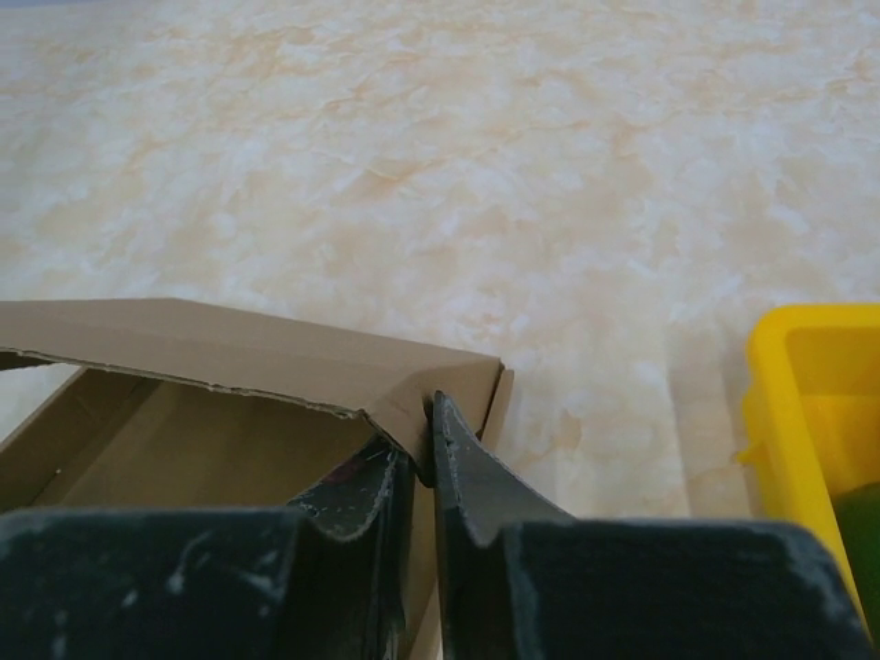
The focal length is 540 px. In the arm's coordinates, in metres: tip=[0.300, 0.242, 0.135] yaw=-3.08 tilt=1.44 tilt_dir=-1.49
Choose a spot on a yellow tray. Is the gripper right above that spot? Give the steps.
Yellow tray: at (822, 429)
Where the gripper would land: (465, 515)
Gap right in the image ≈ 0.167 m
Gap up in the image ≈ 0.032 m
Image right, in the arm's axes = (cos(yaw), sin(yaw)) = (cos(-3.08), sin(-3.08)) = (-0.998, -0.062)
Image up, in the arm's axes = (-sin(yaw), cos(yaw)) = (0.062, -0.998)
Move = gap right * image right + gap up * image up = 0.167 * (-0.998, -0.062) + 0.032 * (0.062, -0.998) = (-0.165, -0.042) m
New position = tip + move = (0.300, 0.242) + (-0.165, -0.042) = (0.135, 0.200) m
Distance to move = sqrt((-0.165)^2 + (-0.042)^2) = 0.170 m
Lined up (within 0.02 m)? 0.170 >= 0.02, so no
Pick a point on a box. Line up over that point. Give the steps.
Box: at (197, 404)
Where the gripper would land: (465, 515)
Gap right in the image ≈ -0.142 m
Gap up in the image ≈ 0.059 m
Image right, in the arm's axes = (cos(yaw), sin(yaw)) = (cos(-3.08), sin(-3.08)) = (-0.998, -0.062)
Image up, in the arm's axes = (-sin(yaw), cos(yaw)) = (0.062, -0.998)
Move = gap right * image right + gap up * image up = -0.142 * (-0.998, -0.062) + 0.059 * (0.062, -0.998) = (0.145, -0.050) m
New position = tip + move = (0.300, 0.242) + (0.145, -0.050) = (0.445, 0.192) m
Distance to move = sqrt(0.145^2 + (-0.050)^2) = 0.153 m
Lined up to begin with (within 0.02 m)? 0.153 >= 0.02, so no
